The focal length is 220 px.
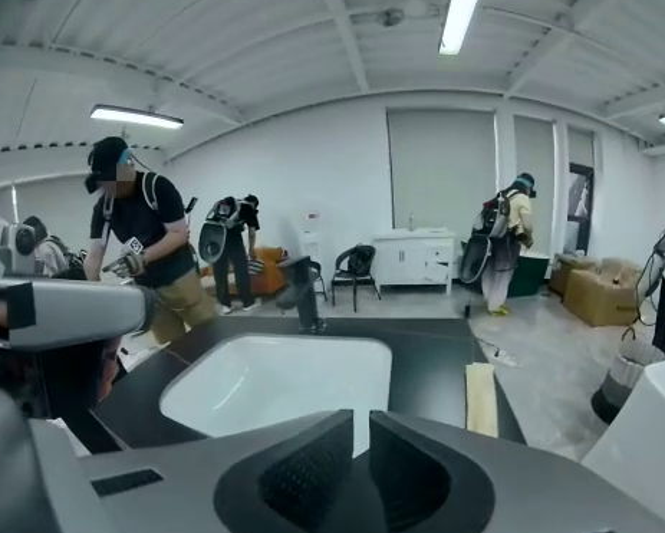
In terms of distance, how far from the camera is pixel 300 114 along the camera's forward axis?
298.3 centimetres

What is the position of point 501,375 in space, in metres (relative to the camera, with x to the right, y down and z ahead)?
(1.109, 0.691, 1.048)

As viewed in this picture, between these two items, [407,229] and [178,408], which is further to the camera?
[407,229]

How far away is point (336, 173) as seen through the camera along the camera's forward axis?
3045 millimetres

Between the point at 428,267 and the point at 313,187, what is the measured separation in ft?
6.427

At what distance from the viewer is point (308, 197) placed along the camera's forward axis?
3.204 m

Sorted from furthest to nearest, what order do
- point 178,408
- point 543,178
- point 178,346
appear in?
point 543,178
point 178,346
point 178,408

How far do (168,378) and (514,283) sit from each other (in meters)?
3.096

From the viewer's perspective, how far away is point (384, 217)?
9.890 feet

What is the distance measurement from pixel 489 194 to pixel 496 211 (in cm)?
144.7

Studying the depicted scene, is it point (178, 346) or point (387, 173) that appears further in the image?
point (387, 173)

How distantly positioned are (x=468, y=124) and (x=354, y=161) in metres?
1.729

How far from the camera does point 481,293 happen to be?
2397 mm

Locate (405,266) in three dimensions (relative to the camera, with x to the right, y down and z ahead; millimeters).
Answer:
(899, -14, 2594)

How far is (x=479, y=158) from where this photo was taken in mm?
2572

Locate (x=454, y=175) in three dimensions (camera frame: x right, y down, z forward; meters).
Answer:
(1.656, -1.328, 2.714)

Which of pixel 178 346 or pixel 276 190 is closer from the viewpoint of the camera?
pixel 178 346

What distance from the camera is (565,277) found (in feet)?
6.066

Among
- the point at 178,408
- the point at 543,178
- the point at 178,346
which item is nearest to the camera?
the point at 178,408

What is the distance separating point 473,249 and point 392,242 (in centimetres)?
98.7

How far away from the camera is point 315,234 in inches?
120.33

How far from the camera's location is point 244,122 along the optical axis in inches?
118.07

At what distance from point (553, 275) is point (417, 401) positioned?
341.2cm
